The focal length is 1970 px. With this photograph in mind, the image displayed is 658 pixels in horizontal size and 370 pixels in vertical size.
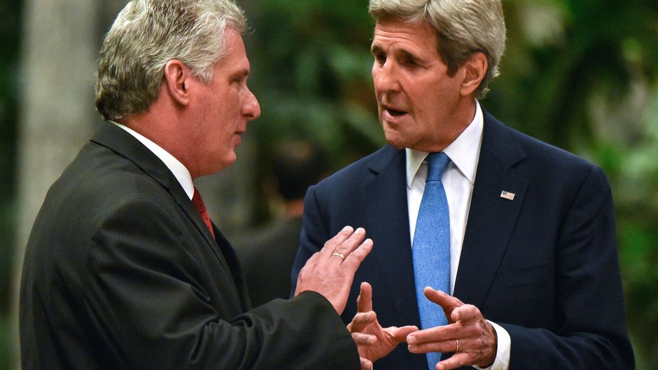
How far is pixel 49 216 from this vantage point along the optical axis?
17.4ft

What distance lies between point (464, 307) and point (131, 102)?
1.15 m

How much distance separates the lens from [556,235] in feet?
19.1

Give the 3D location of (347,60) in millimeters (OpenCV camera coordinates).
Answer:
(166, -1135, 18030)

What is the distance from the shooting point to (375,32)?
6.18 metres

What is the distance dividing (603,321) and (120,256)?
5.02 feet

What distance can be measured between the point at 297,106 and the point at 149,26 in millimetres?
11959

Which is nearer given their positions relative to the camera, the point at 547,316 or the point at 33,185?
the point at 547,316

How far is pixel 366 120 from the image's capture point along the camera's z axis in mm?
18032

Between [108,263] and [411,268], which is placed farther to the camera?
[411,268]

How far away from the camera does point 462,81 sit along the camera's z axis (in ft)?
20.1

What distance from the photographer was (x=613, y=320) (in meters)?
5.71

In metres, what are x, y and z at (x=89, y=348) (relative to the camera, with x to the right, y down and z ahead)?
(-0.62, 0.42, 5.08)

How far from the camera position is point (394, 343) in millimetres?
5595

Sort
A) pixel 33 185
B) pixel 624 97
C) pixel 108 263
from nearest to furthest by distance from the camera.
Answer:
pixel 108 263 < pixel 33 185 < pixel 624 97

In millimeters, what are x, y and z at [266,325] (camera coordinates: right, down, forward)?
(-164, 369, 5180)

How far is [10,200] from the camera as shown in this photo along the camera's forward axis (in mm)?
18363

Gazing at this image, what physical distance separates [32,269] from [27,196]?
782 centimetres

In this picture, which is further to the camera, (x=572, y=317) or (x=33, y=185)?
(x=33, y=185)

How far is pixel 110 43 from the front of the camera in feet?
18.9

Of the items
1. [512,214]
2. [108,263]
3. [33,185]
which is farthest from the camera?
[33,185]

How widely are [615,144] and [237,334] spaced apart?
1382 cm

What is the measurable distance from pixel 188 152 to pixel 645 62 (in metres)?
10.7
